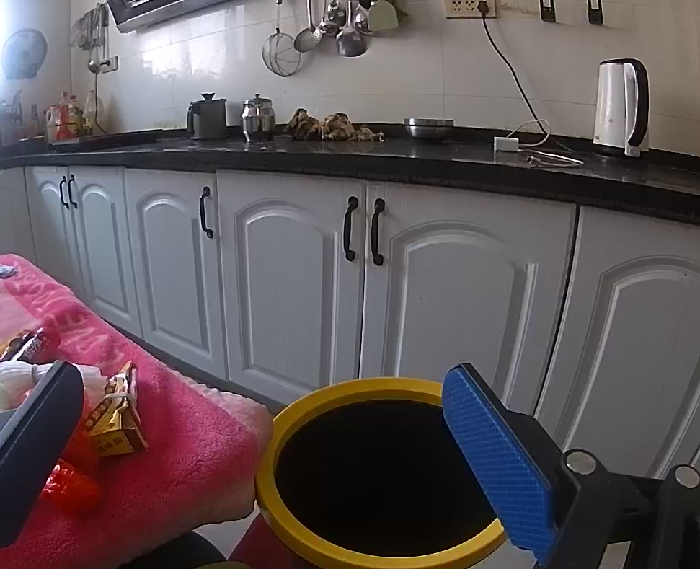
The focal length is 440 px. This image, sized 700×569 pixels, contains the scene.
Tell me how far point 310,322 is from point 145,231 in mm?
596

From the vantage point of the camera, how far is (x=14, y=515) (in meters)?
0.061

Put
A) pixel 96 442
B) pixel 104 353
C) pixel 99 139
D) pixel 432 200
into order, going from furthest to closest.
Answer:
pixel 99 139
pixel 432 200
pixel 104 353
pixel 96 442

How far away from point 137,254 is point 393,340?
33.15 inches

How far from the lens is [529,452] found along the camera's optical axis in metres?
0.082

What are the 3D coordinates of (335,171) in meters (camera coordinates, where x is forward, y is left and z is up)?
(0.826, 0.025, 0.213)

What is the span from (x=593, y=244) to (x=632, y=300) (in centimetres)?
12.2

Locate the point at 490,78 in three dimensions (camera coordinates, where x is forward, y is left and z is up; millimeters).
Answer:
(1129, -427, 570)

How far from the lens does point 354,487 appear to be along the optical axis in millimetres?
547

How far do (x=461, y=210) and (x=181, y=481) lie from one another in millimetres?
619

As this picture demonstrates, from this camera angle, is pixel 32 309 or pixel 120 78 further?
pixel 120 78

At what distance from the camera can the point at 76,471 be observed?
0.799 ft

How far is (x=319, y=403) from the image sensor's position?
49.1 centimetres

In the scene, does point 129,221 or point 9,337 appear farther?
point 129,221

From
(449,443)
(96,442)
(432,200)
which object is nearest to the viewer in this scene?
(96,442)

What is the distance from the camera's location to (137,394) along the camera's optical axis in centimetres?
36.9

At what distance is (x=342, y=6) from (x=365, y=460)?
1.317 metres

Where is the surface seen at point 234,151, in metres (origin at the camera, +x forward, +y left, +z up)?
(0.918, 0.249, 0.292)

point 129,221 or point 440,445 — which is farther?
point 129,221

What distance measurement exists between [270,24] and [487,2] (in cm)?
78.2

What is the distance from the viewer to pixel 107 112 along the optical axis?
1.950 metres

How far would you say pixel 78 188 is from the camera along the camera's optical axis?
4.356 feet

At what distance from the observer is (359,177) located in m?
0.815
